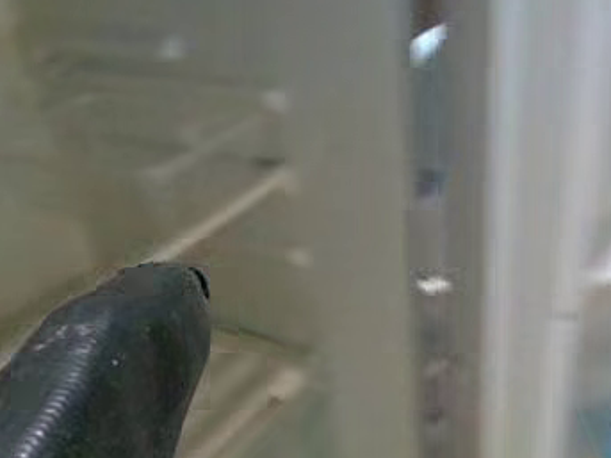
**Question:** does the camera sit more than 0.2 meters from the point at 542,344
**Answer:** yes

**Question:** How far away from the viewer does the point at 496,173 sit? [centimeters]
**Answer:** Depth: 43.3 centimeters.

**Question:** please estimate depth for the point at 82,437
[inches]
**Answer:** I'd estimate 2.6 inches.

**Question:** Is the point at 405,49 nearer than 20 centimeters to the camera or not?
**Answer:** no

